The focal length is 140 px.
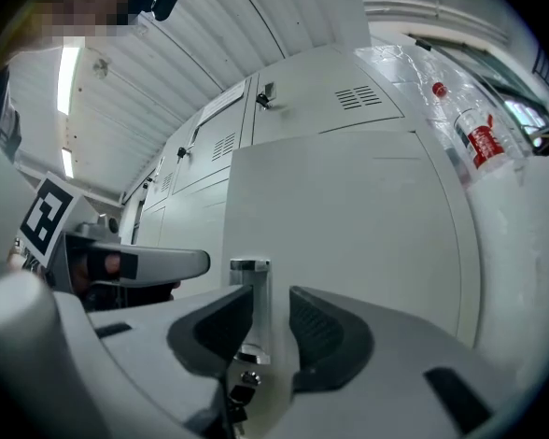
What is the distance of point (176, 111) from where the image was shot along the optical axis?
1280 mm

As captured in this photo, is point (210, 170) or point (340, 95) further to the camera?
point (210, 170)

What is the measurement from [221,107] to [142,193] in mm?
3631

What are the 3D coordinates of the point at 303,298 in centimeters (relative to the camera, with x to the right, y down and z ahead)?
(2.0, 5.3, 8.7)

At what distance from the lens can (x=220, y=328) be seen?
69 millimetres

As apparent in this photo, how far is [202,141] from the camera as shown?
36.5cm

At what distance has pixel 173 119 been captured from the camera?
1.36m

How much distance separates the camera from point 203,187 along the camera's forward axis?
0.945ft

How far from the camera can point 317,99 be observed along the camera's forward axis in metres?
0.21

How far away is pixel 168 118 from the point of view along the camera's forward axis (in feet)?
4.36

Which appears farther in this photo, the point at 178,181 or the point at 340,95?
the point at 178,181

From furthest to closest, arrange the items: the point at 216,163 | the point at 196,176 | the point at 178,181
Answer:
1. the point at 178,181
2. the point at 196,176
3. the point at 216,163

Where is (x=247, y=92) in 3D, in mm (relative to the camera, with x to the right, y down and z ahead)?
(-78, -386, 337)

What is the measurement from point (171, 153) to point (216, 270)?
0.57 meters

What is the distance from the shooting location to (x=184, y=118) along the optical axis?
1.40 metres

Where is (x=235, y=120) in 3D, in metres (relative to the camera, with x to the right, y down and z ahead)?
(-0.097, -0.250, 0.308)

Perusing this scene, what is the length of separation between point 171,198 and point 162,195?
0.09 m

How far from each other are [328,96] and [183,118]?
6.741 feet

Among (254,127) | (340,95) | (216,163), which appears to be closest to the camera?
(340,95)

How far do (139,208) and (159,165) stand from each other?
367.6 cm

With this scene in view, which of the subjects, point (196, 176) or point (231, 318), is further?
point (196, 176)

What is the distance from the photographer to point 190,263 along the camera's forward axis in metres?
0.10

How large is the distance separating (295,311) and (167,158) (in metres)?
0.71
